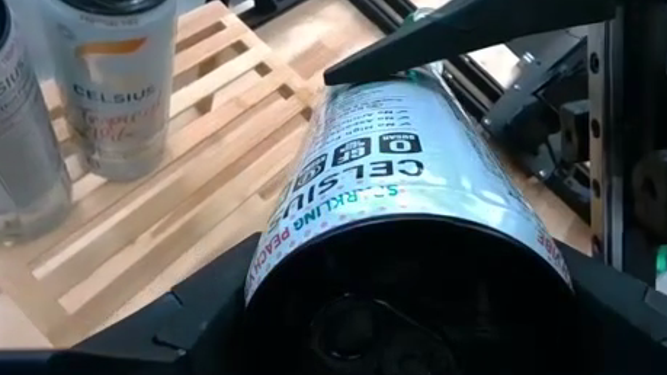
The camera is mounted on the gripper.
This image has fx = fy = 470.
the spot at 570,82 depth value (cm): 57.5
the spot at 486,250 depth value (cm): 7.1
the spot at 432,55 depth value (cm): 13.5
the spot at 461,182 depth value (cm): 7.8
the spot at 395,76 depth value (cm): 14.0
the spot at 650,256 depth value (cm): 14.1
